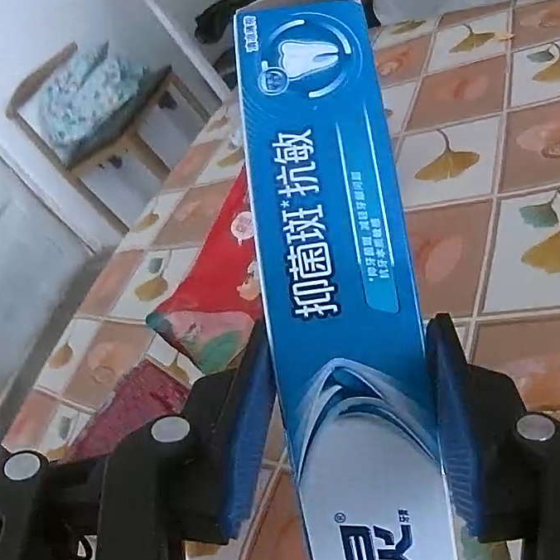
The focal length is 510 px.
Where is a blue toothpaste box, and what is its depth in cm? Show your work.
Pixel: (334, 250)
Endpoints: (275, 368), (424, 344)
Apparent size = √((424 − 275)² + (368 − 344)²) = 151 px
Physical size ≈ 3.5 cm
Distance = focal length × physical size ÷ apparent size = 510 × 3.5 ÷ 151 = 11.8 cm
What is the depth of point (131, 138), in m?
1.328
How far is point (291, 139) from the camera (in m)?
0.123
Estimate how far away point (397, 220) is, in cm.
11.9
